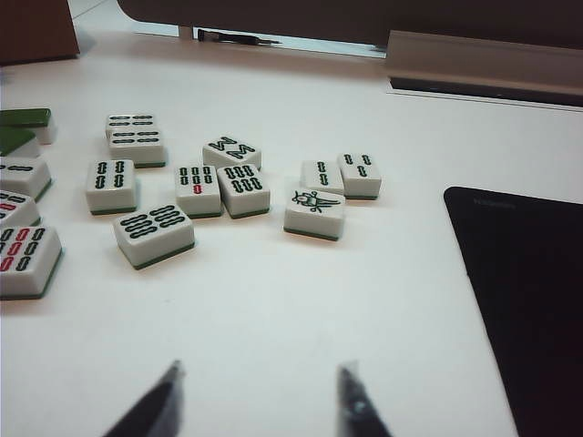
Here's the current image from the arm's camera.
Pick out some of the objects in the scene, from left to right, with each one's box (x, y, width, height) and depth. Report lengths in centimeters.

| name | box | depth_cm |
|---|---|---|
| white mahjong tile | [0, 227, 62, 73] | 24.3 |
| white mahjong tile | [0, 190, 40, 37] | 27.8 |
| white mahjong tile | [0, 157, 51, 44] | 30.9 |
| brown box | [0, 0, 79, 65] | 52.4 |
| white mahjong tile | [0, 127, 40, 31] | 34.8 |
| white mahjong tile | [0, 108, 56, 36] | 37.9 |
| white mahjong tile | [86, 159, 51, 56] | 30.9 |
| white mahjong tile | [106, 114, 50, 25] | 39.4 |
| white mahjong tile | [109, 127, 57, 41] | 36.0 |
| white mahjong tile | [113, 204, 81, 65] | 26.7 |
| white mahjong tile | [175, 164, 47, 54] | 31.1 |
| black pen | [198, 29, 83, 17] | 68.8 |
| white mahjong tile | [202, 136, 59, 33] | 36.5 |
| white mahjong tile | [217, 164, 54, 54] | 31.6 |
| white mahjong tile | [283, 188, 62, 52] | 30.6 |
| white mahjong tile | [301, 161, 43, 34] | 34.7 |
| white mahjong tile | [338, 154, 44, 45] | 35.1 |
| black monitor | [445, 188, 138, 249] | 31.6 |

